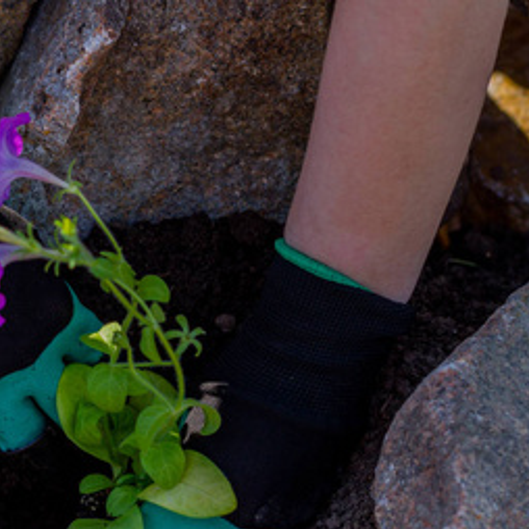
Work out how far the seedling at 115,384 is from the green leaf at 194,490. 6.5 cm
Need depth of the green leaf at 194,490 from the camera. 67.5 cm
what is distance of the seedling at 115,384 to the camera 66.3 cm
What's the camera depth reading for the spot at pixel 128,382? 67.2 cm
